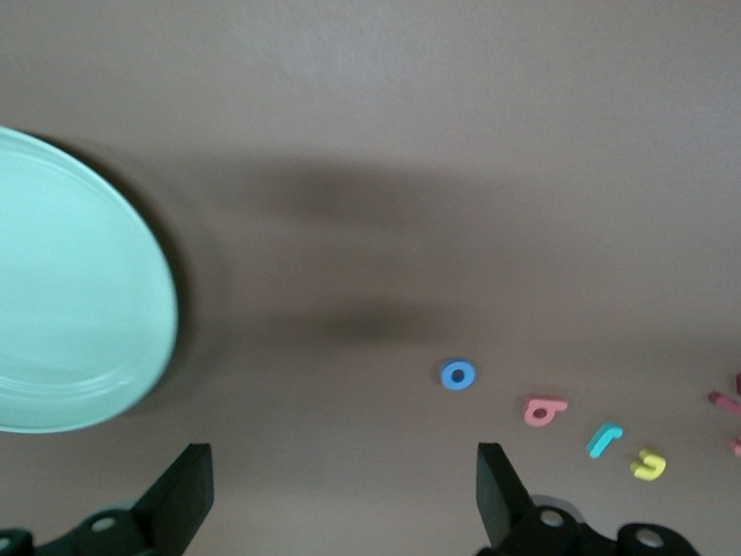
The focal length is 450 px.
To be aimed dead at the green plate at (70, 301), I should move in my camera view up.
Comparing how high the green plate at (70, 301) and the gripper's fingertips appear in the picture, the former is higher.
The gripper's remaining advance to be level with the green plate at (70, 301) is 13.5 centimetres.
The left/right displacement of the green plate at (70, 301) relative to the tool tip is 19.2 centimetres to the left.
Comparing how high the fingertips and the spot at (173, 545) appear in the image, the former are higher.
